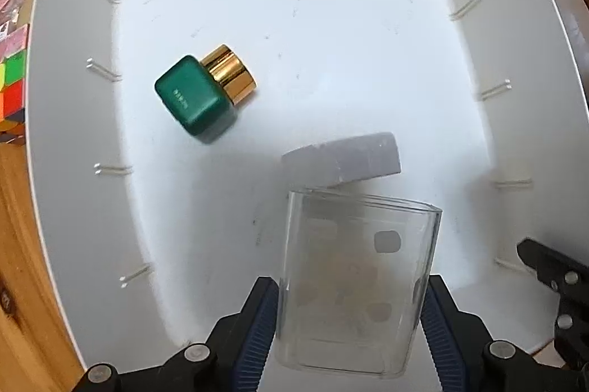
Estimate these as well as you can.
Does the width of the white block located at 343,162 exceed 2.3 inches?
nope

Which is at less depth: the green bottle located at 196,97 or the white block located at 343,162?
the green bottle

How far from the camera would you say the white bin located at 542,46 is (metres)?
0.147 metres

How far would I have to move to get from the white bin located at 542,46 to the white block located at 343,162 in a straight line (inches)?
5.1 inches

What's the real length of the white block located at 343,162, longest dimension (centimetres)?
6.9 centimetres

